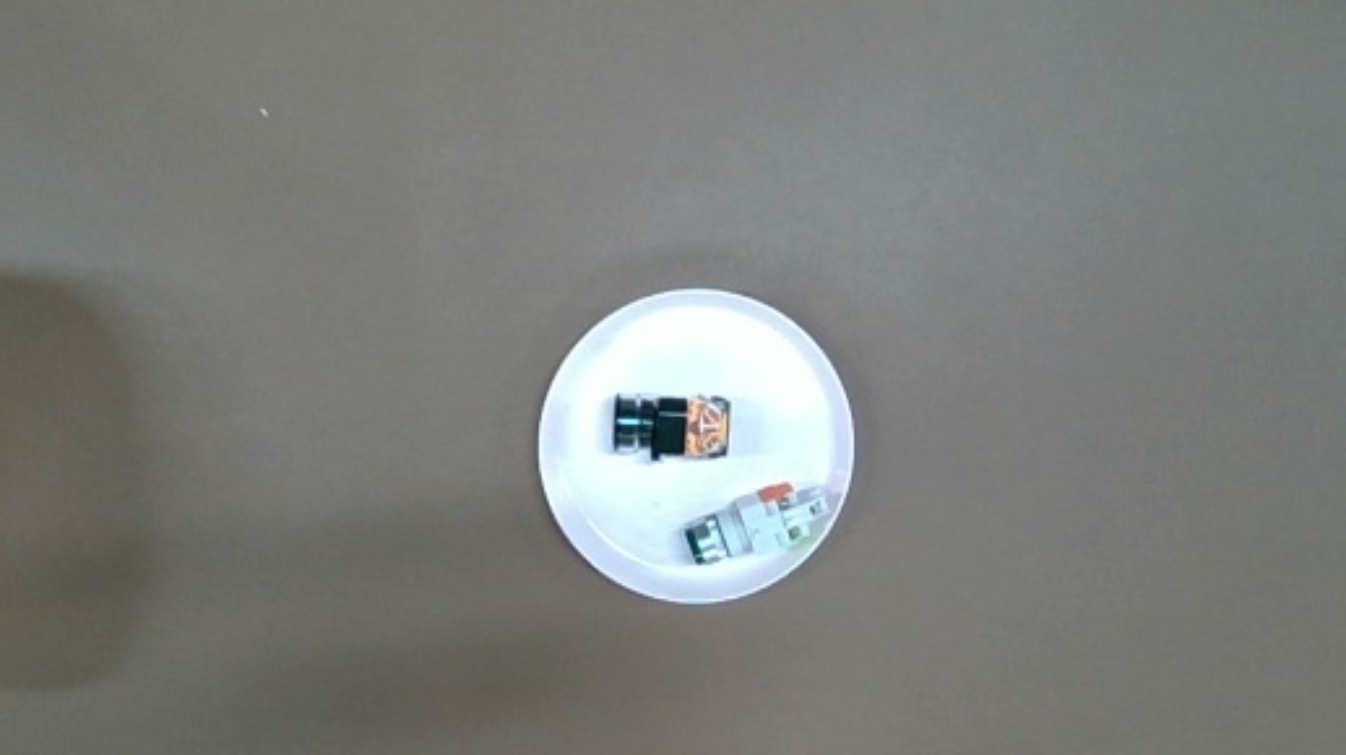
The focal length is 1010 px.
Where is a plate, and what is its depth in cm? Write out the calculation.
Position in the image: (675, 344)
Opposite edges: (540, 446), (852, 446)
Span in pixels = 852 − 540 = 312 px
Real span ≈ 18.5 cm
Depth = focal length × real span / span in pixels = 1010 × 18.5 / 312 = 59.9 cm
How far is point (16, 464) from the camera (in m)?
0.614
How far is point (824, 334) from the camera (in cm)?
60.0
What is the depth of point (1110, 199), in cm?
58.9
